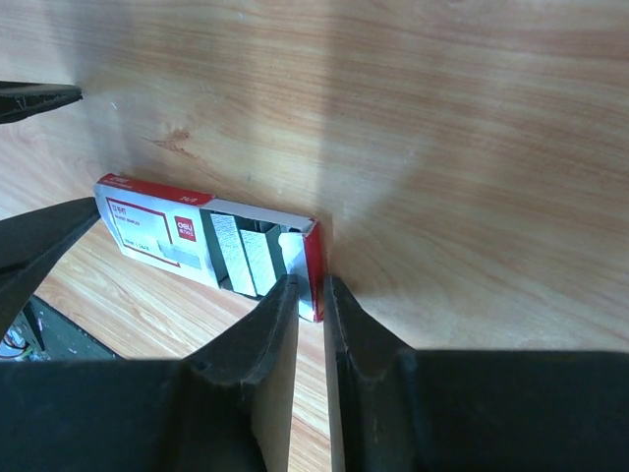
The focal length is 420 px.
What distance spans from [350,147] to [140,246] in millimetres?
116

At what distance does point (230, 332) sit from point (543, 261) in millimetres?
78

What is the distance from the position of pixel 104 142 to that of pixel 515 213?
175 millimetres

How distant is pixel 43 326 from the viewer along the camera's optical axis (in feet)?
1.337

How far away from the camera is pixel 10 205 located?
30.5cm

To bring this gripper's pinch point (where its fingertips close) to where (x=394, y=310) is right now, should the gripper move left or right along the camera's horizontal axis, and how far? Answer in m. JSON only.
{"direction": "right", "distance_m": 0.033}

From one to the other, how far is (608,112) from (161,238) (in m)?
0.158

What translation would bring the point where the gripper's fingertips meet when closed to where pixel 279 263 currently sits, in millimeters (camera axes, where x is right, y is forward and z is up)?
(-6, 0, 8)

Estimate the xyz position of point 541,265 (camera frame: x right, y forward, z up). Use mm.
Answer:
(57, 106, -7)

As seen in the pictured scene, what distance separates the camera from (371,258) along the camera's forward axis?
0.136m

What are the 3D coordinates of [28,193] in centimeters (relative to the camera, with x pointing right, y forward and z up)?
(-19.0, 27.6, 2.8)

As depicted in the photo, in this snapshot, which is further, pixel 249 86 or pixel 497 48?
pixel 249 86

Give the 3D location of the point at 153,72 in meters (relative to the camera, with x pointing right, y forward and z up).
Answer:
(-0.058, 0.151, 0.059)

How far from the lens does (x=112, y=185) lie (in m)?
0.181

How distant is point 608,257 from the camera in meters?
0.096

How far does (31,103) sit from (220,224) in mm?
83

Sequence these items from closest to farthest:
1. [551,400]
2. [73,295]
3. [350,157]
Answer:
[551,400] → [350,157] → [73,295]

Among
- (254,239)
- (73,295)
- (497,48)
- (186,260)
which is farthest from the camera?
(73,295)

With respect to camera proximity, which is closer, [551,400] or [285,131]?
[551,400]

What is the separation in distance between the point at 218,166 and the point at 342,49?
6.8cm

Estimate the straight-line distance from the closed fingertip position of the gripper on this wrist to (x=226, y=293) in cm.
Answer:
5.8

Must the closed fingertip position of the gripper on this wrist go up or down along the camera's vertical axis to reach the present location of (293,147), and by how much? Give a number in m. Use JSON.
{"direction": "up", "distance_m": 0.045}

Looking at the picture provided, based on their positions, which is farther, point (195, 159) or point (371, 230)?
point (195, 159)

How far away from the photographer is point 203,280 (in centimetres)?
17.7

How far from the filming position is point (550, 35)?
0.082 metres

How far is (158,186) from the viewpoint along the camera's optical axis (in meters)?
0.178

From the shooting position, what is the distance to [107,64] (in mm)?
164
